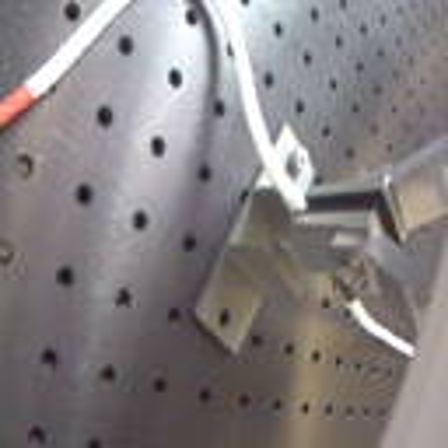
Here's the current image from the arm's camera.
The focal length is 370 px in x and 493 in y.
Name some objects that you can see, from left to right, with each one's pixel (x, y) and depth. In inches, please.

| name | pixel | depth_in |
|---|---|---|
| white cable | [43, 78] | 4.7 |
| metal bracket | [253, 264] | 6.4 |

